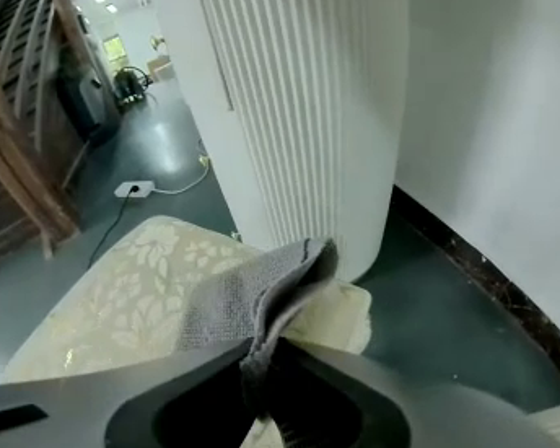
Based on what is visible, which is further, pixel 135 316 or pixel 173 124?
pixel 173 124

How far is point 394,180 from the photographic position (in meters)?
0.694

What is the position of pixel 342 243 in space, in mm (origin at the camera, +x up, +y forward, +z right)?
(-40, 486, 126)

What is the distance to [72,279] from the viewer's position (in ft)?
2.483

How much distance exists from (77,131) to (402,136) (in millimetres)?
2279

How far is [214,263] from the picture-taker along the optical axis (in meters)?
0.191

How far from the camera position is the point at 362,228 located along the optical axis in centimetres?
48.0

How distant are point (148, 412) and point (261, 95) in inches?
11.84

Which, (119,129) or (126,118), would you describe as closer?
(119,129)

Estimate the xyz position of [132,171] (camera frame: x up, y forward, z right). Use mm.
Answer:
(299, 1272, -858)

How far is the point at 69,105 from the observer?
147.9cm

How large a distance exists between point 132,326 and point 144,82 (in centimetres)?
448.3

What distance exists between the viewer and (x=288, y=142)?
0.315m

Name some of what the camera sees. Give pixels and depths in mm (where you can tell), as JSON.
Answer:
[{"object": "cloth", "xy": [256, 292]}, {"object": "white fluted column", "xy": [293, 69], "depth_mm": 243}, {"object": "cushioned seat", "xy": [129, 307], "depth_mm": 169}]

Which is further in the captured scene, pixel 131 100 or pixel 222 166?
pixel 131 100

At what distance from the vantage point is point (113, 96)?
2250 millimetres

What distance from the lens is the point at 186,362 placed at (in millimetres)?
81

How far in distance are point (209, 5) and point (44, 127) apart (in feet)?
5.401
